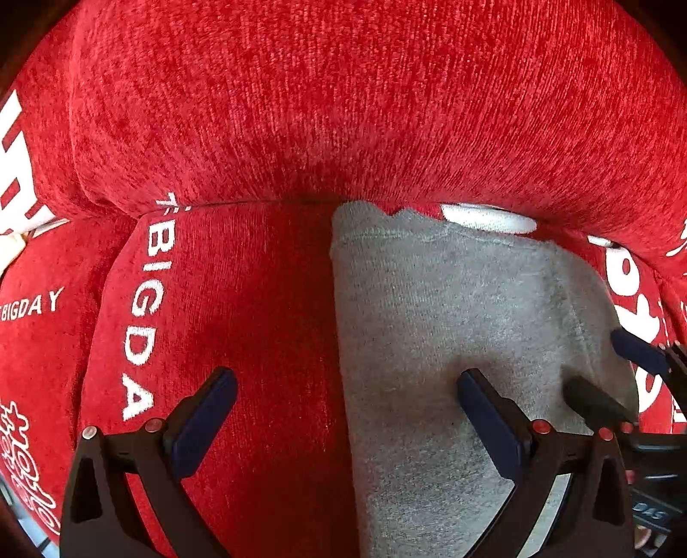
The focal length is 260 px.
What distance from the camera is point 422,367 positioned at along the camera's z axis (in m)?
0.112

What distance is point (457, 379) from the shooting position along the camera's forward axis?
0.361ft

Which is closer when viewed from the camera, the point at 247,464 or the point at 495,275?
the point at 247,464

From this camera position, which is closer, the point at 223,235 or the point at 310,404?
the point at 310,404

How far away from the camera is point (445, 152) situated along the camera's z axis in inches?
4.69

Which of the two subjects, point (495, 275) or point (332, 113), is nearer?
point (332, 113)

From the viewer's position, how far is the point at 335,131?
4.44 inches

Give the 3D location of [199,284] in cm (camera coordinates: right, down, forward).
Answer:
(-9.5, -0.5, 15.5)

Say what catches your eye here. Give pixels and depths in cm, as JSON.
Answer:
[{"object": "red seat cushion", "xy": [258, 301], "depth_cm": 14.9}, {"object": "small grey garment", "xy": [451, 326], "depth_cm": 12.1}, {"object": "red sofa backrest", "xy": [344, 107], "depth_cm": 9.8}]

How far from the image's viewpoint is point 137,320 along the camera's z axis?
148mm

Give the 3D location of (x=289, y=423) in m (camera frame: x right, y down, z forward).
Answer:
(-0.029, 0.068, 0.123)

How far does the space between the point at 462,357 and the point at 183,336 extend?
15.9cm

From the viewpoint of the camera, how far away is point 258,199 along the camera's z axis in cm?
16.9

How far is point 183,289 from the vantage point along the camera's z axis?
15.5 cm

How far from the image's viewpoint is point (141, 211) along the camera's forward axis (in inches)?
7.09

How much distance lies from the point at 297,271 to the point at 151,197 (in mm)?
139

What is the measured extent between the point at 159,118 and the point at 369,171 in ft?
0.405

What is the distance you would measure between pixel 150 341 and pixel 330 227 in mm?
144
